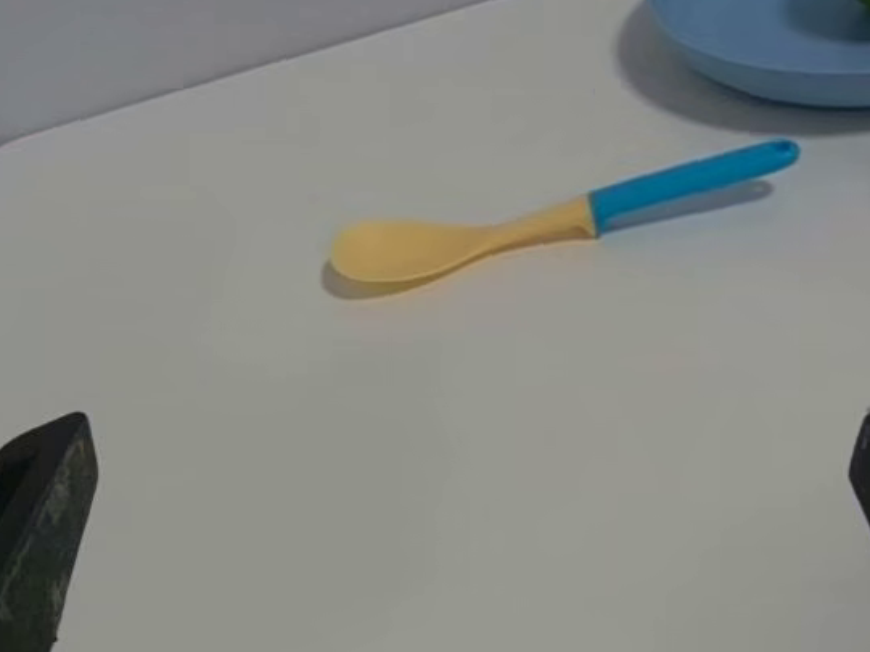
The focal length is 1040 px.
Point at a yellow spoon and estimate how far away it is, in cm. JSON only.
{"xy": [385, 250], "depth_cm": 41.1}
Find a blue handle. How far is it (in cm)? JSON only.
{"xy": [756, 161], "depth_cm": 37.4}
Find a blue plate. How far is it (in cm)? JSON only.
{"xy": [771, 29], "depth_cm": 45.9}
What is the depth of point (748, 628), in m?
0.268
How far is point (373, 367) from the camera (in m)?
0.378
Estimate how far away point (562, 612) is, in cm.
28.6
